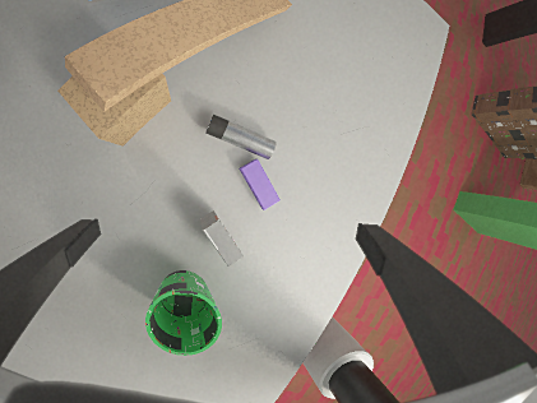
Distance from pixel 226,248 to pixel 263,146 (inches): 4.2
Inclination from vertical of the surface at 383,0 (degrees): 90
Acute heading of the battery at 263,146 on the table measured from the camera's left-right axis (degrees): 23
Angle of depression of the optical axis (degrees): 73
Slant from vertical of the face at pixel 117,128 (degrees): 1
